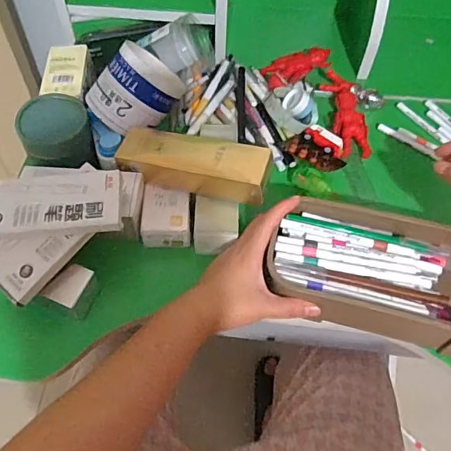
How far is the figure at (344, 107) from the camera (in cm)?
64.2
